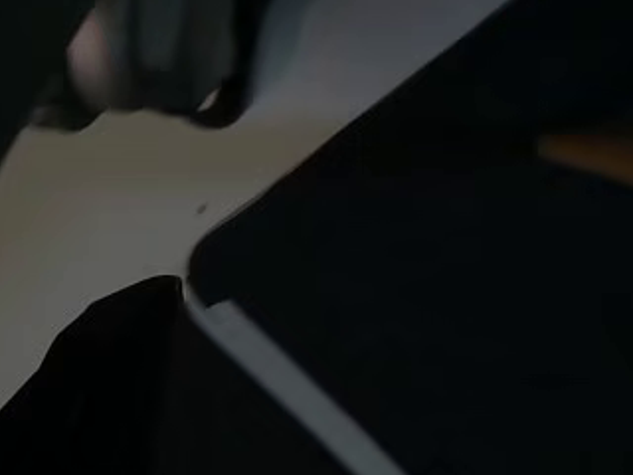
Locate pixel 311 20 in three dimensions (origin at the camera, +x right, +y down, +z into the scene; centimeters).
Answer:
(-0.4, -16.2, 58.4)

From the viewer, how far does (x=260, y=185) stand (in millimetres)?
634

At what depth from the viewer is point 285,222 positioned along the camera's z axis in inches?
25.58

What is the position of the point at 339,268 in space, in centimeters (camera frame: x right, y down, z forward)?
(1.9, 2.4, 66.7)

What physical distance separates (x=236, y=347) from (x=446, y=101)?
0.899ft

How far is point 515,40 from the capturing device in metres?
0.590

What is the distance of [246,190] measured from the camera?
637 mm

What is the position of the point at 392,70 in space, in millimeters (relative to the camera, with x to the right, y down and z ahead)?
(58, -128, 597)

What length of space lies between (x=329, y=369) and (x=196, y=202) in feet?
0.618

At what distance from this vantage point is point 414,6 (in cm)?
57.9

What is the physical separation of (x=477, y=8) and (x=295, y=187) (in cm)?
19.7

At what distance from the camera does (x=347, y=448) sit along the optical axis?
2.440 feet

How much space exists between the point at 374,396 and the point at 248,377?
0.112m

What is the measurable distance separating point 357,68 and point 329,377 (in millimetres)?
274

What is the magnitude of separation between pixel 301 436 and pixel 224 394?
3.18 inches

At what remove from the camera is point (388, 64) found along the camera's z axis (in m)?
0.595

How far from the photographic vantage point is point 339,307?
0.683 m

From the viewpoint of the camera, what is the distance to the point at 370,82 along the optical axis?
601mm
